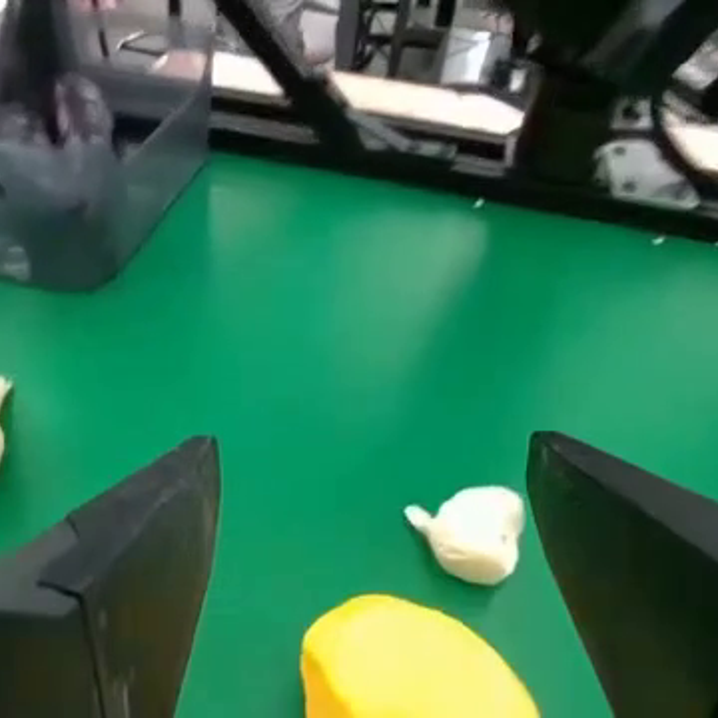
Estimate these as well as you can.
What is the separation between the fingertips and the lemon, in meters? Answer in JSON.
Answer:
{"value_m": 0.089}
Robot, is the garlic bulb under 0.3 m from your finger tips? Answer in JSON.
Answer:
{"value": true}
